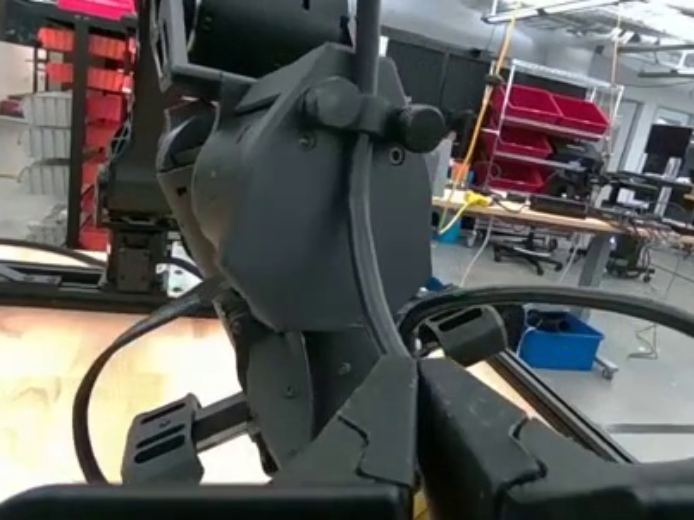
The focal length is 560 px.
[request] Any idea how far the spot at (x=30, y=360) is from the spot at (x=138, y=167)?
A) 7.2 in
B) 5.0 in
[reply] A) 7.2 in
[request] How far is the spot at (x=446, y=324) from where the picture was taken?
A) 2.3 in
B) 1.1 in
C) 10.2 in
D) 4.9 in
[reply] C) 10.2 in
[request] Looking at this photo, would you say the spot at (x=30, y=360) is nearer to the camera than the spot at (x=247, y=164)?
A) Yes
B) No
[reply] B) No
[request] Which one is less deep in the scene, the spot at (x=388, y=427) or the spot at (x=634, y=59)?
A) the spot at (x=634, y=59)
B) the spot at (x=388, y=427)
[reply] B) the spot at (x=388, y=427)
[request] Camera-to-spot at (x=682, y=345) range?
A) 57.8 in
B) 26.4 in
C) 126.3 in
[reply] C) 126.3 in
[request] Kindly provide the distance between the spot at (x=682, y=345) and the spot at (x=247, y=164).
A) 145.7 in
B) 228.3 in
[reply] A) 145.7 in
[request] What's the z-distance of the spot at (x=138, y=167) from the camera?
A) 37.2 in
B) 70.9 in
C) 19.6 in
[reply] C) 19.6 in
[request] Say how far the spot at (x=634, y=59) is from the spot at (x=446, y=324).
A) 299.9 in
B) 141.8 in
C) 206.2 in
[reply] C) 206.2 in
